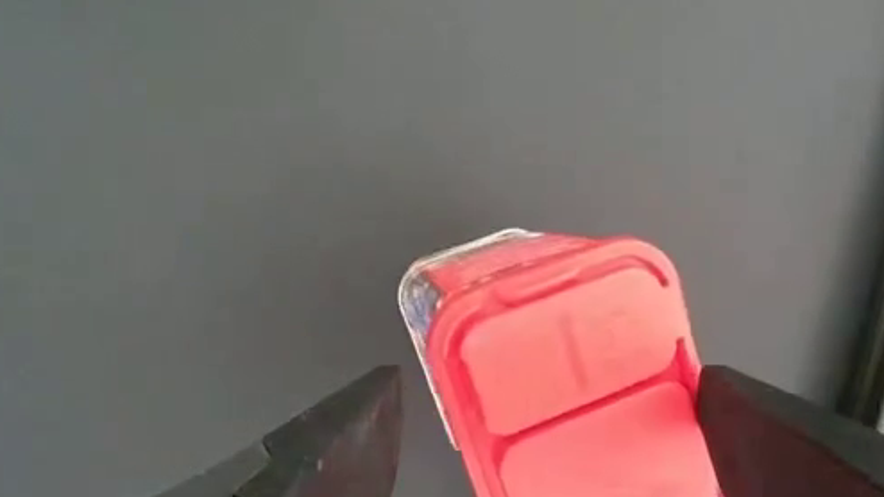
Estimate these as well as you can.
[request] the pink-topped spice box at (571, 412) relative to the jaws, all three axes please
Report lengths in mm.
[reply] 3mm to the right, 1mm down and 7mm back to get there.
